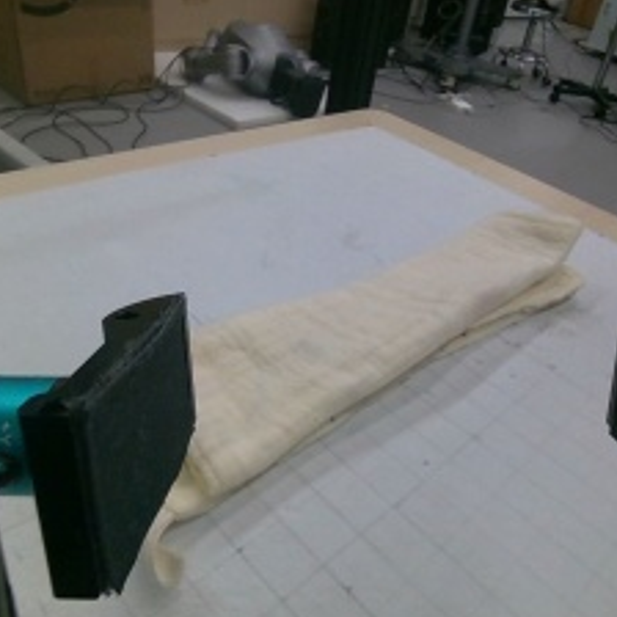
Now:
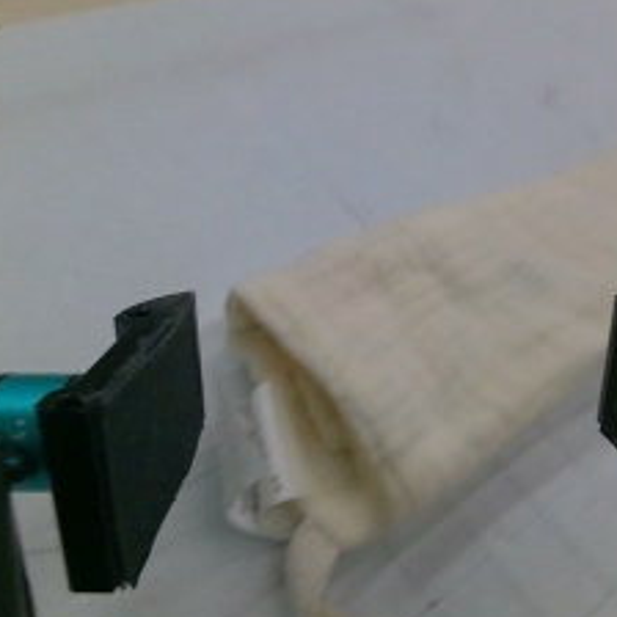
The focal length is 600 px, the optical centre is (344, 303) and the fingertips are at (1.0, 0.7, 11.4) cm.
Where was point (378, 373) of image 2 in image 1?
[201, 408]
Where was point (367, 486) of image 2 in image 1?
[192, 473]
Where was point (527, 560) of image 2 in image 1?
[305, 521]
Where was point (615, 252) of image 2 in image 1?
[367, 330]
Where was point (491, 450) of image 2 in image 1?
[276, 450]
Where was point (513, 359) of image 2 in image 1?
[294, 397]
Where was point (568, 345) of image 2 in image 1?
[330, 386]
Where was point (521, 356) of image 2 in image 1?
[299, 395]
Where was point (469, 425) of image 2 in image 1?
[262, 436]
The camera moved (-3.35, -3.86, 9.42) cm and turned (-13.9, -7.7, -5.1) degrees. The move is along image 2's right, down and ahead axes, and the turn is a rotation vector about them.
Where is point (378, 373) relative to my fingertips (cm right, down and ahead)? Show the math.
Match in image 1: (201, 408)
Lens distortion: small
Corrected for the turn = (201, 408) rotated by (13.9, 7.7, 5.1) degrees = (283, 251)
Shift in y = 251 - 373 = -122 px
Pixels from centre = 251 - 303 = -52 px
Depth = (focal length · move down - pixels from centre · move ahead) / shift = (600 · (-3.86) - (-52) · 9.42) / (-122) = (-2316 - (-489.84)) / (-122) = -1826.16 / (-122) = 15.0 cm
Right of the camera = (x - centre x) · depth / focal length = (378 - 344) · 15.0 / 600 = 0.8 cm
Down from the camera = (y - centre y) · depth / focal length = (373 - 303) · 15.0 / 600 = 1.8 cm
From the fingertips = (right, down, depth) - fingertips = (0.8, 1.8, 15.0) - (1.0, 0.7, 11.4) = (-0.2, 1.1, 3.6) cm
If I closed now, would that point be between the fingertips? no
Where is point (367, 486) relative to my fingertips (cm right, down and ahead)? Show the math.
Match in image 1: (192, 473)
Lens distortion: small
Corrected for the turn = (192, 473) rotated by (13.9, 7.7, 5.1) degrees = (272, 311)
Shift in y = 311 - 486 = -175 px
Pixels from centre = 311 - 303 = 8 px
Depth = (focal length · move down - pixels from centre · move ahead) / shift = (600 · (-3.86) - 8 · 9.42) / (-175) = (-2316 - 75.36) / (-175) = -2391.36 / (-175) = 13.7 cm
Right of the camera = (x - centre x) · depth / focal length = (367 - 344) · 13.7 / 600 = 0.5 cm
Down from the camera = (y - centre y) · depth / focal length = (486 - 303) · 13.7 / 600 = 4.2 cm
From the fingertips = (right, down, depth) - fingertips = (0.5, 4.2, 13.7) - (1.0, 0.7, 11.4) = (-0.5, 3.5, 2.3) cm
If I closed now, would that point be between the fingertips? no
